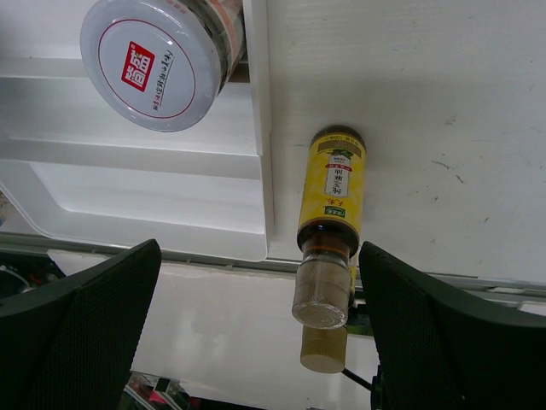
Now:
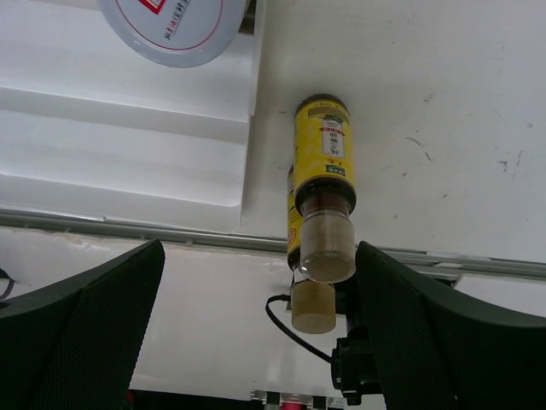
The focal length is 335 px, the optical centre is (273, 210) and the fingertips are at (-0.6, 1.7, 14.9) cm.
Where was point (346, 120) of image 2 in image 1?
[358, 152]
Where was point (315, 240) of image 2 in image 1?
[303, 288]
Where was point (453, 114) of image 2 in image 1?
[482, 134]
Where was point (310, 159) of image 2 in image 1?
[312, 198]
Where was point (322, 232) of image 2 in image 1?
[311, 280]
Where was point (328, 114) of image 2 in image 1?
[337, 148]
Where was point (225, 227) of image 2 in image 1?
[254, 255]
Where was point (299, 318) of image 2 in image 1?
[307, 357]
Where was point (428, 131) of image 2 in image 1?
[456, 153]
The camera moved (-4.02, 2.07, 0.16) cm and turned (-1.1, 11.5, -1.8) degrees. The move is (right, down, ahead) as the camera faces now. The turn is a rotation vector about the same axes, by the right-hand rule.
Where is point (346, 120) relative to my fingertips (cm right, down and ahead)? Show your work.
Match in image 1: (358, 152)
Lens distortion: small
Corrected for the turn = (358, 152) rotated by (1.1, -11.5, 1.8) degrees = (291, 149)
Disparity in x = 291 - 346 = -55 px
Pixels from centre = 291 - 273 = 18 px
Depth = (focal length * move right - pixels from centre * move ahead) / disparity = (335 * (-4.02) - 18 * 0.16) / (-55) = (-1346.7 - 2.88) / (-55) = -1349.58 / (-55) = 24.5 cm
Right of the camera = (x - centre x) * depth / focal length = (346 - 273) * 24.5 / 335 = 5.3 cm
Down from the camera = (y - centre y) * depth / focal length = (120 - 210) * 24.5 / 335 = -6.6 cm
From the fingertips = (right, down, depth) - fingertips = (5.3, -6.6, 24.5) - (-0.6, 1.7, 14.9) = (5.9, -8.3, 9.6) cm
Would the fingertips close on that exact spot? no
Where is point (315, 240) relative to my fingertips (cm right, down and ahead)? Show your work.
Match in image 1: (303, 288)
Lens distortion: small
Corrected for the turn = (303, 288) rotated by (1.1, -11.5, 1.8) degrees = (233, 281)
Disparity in x = 233 - 315 = -82 px
Pixels from centre = 233 - 273 = -40 px
Depth = (focal length * move right - pixels from centre * move ahead) / disparity = (335 * (-4.02) - (-40) * 0.16) / (-82) = (-1346.7 - (-6.4)) / (-82) = -1340.3 / (-82) = 16.3 cm
Right of the camera = (x - centre x) * depth / focal length = (315 - 273) * 16.3 / 335 = 2.0 cm
Down from the camera = (y - centre y) * depth / focal length = (240 - 210) * 16.3 / 335 = 1.5 cm
From the fingertips = (right, down, depth) - fingertips = (2.0, 1.5, 16.3) - (-0.6, 1.7, 14.9) = (2.6, -0.2, 1.4) cm
Would the fingertips close on that exact spot? maybe
